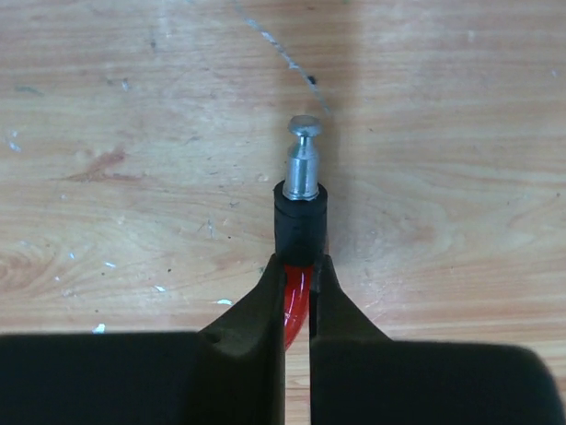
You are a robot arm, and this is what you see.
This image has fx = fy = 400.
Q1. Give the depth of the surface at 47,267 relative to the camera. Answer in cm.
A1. 16.3 centimeters

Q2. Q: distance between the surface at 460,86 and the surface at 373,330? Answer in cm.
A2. 7.3 centimeters

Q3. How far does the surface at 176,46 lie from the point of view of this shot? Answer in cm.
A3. 10.8 centimeters

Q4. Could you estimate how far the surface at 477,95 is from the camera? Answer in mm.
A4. 108 millimeters

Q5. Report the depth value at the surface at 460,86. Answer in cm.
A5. 10.7 centimeters

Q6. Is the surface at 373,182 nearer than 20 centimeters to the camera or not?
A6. Yes

